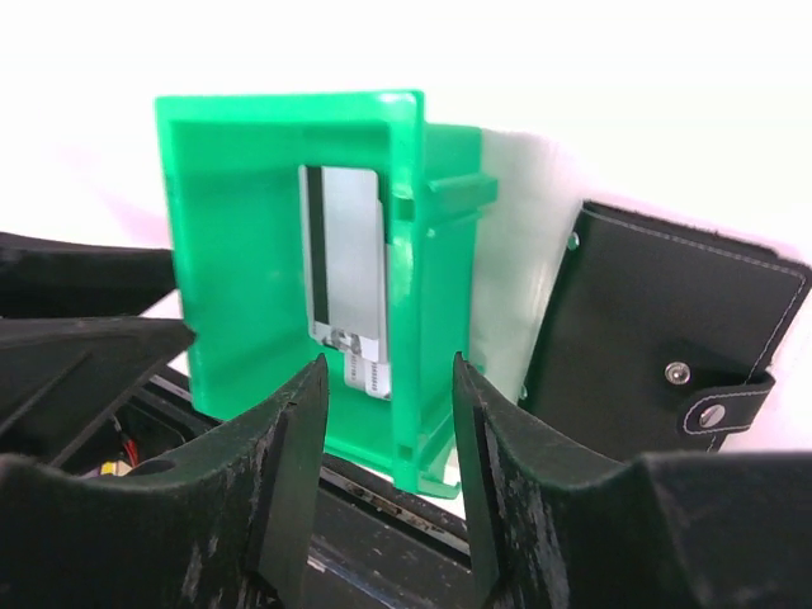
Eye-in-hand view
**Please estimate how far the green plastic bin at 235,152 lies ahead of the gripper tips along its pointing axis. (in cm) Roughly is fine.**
12 cm

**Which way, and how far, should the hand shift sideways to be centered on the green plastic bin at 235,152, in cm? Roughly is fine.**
left: 7 cm

